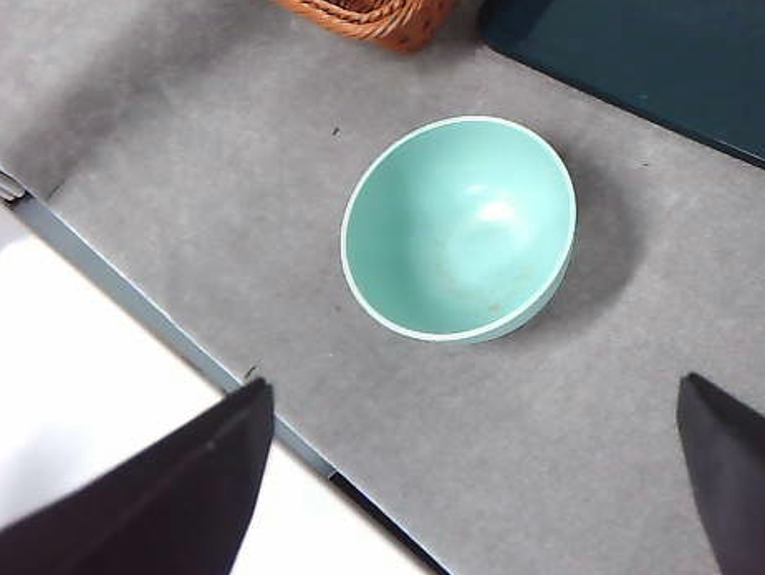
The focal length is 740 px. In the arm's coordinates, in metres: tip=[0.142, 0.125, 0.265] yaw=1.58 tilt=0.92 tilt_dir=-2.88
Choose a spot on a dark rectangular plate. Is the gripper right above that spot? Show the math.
Dark rectangular plate: pixel (744, 25)
Where the gripper would land: (647, 550)
Offset right in the image ≈ 0.084 m
Offset up in the image ≈ 0.269 m
Image right, in the arm's axes = (cos(yaw), sin(yaw)) = (cos(1.58), sin(1.58)) = (-0.009, 1.000)
Image up, in the arm's axes = (-sin(yaw), cos(yaw)) = (-1.000, -0.009)
Move = offset right * image right + offset up * image up = 0.084 * (-0.009, 1.000) + 0.269 * (-1.000, -0.009) = (-0.270, 0.082) m
Goal = tip + move = (0.142, 0.125) + (-0.270, 0.082) = (-0.128, 0.207) m
Length of the move = sqrt((-0.270)^2 + 0.082^2) = 0.282 m
Lined up (within 0.02 m)? 0.282 >= 0.02, so no
